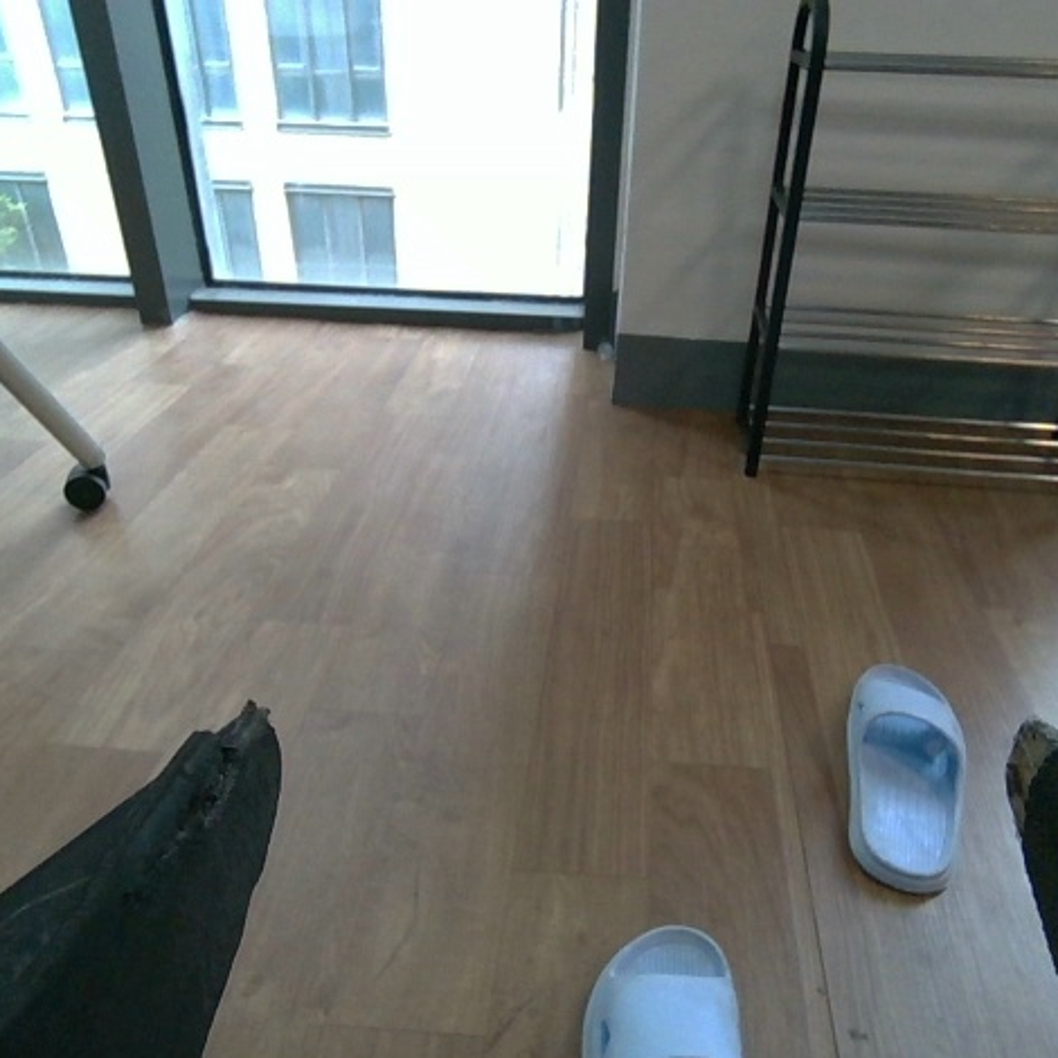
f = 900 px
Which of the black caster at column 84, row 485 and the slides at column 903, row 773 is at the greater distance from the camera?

black caster

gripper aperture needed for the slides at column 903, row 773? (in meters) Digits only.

0.091

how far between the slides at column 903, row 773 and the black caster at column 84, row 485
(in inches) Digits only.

40.2

